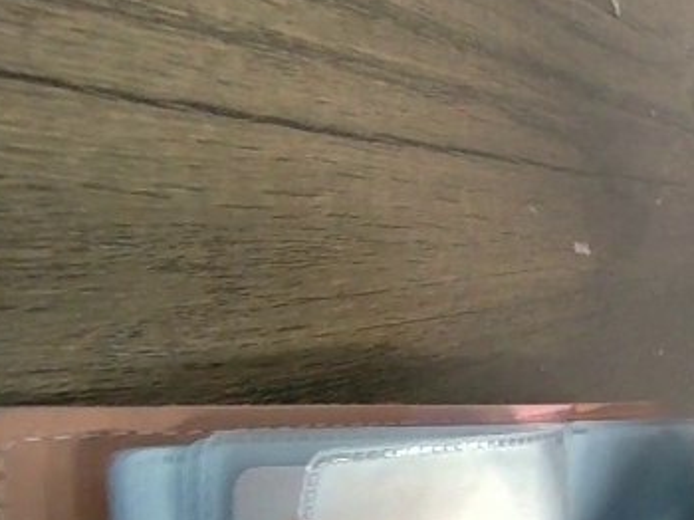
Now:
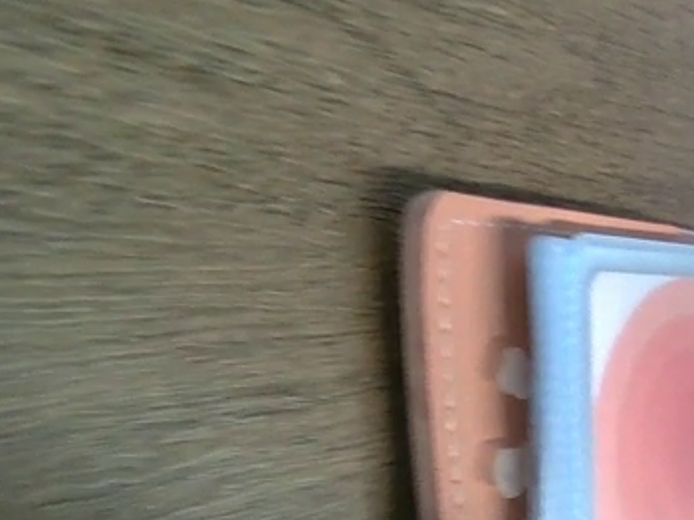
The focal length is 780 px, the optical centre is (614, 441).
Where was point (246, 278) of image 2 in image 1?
out of view
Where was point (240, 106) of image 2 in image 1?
out of view
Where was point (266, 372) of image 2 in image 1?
out of view
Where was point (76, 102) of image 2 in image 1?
out of view
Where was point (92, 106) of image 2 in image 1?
out of view
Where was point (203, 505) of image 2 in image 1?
out of view
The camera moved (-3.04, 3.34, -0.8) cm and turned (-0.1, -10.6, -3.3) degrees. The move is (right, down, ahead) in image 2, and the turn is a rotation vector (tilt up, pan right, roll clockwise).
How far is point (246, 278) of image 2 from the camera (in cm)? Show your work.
Match in image 1: out of view, so can't triangulate
Depth by eye ≈ 7.8 cm
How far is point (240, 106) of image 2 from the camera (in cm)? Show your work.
Match in image 1: out of view, so can't triangulate
Depth by eye ≈ 7.6 cm
